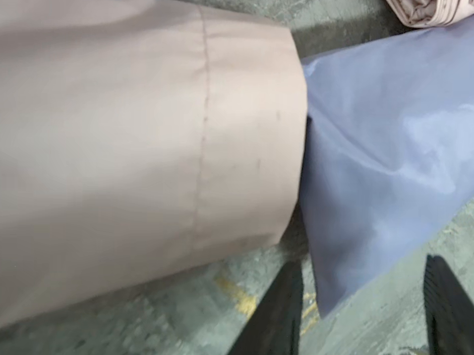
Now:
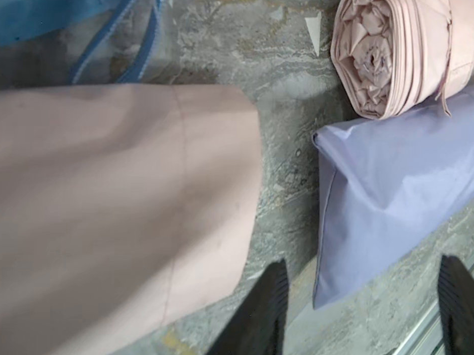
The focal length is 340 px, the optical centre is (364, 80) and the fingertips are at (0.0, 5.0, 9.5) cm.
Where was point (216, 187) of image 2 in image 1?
[248, 89]
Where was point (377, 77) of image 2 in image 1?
out of view
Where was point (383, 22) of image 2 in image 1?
out of view
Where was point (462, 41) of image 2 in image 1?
out of view
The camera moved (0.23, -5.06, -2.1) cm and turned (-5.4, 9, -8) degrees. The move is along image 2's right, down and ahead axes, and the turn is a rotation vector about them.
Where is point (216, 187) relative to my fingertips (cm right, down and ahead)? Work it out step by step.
Same point in image 1: (248, 89)
Lens distortion: small
Corrected for the turn = (248, 89) rotated by (5.4, -9, 8) degrees = (186, 35)
Parallax in y = 35 - 187 = -152 px
Pixels from centre = 35 - 80 = -45 px
Depth = (focal length * move down - pixels from centre * move ahead) / parallax = (340 * (-5.06) - (-45) * (-2.1)) / (-152) = (-1720.4 - 94.5) / (-152) = -1814.9 / (-152) = 11.9 cm
Right of the camera: about -5.2 cm
Down from the camera: about 3.5 cm
Offset = (right, down, depth) - fingertips = (-5.2, 3.5, 11.9) - (0.0, 5.0, 9.5) = (-5.2, -1.5, 2.4) cm
If I closed now, would that point be between the fingertips? no
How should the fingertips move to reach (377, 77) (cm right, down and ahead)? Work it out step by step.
Same point in image 1: out of view, so can't triangulate
Depth: about 15.4 cm
Right of the camera = (x - centre x) * depth / focal length = (377 - 364) * 15.4 / 340 = 0.6 cm
Down from the camera = (y - centre y) * depth / focal length = (77 - 80) * 15.4 / 340 = -0.1 cm
Offset = (right, down, depth) - fingertips = (0.6, -0.1, 15.4) - (0.0, 5.0, 9.5) = (0.6, -5.1, 5.9) cm
If I closed now, would that point be between the fingertips? no
